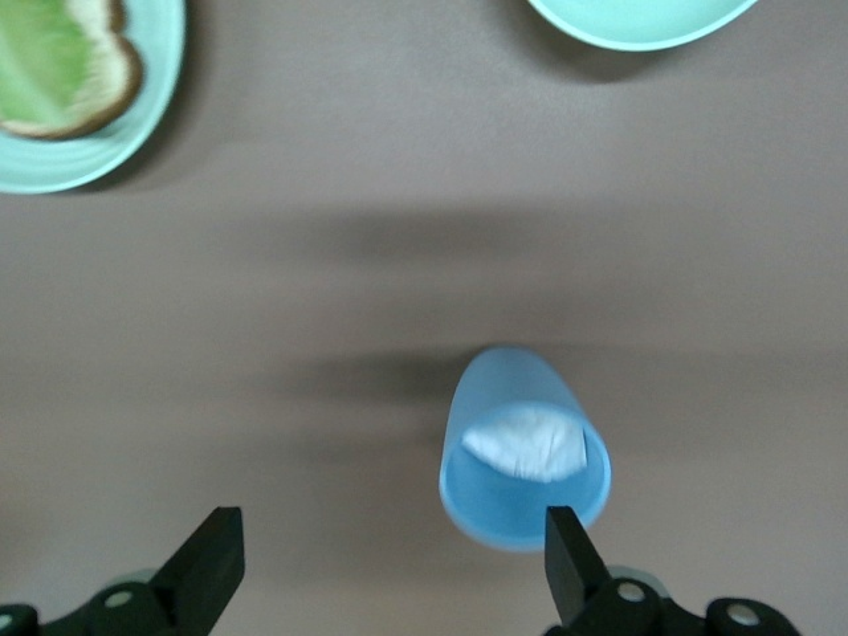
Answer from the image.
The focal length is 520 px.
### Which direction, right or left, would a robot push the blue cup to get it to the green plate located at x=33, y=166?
Left

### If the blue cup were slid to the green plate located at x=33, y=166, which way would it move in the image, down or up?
Up

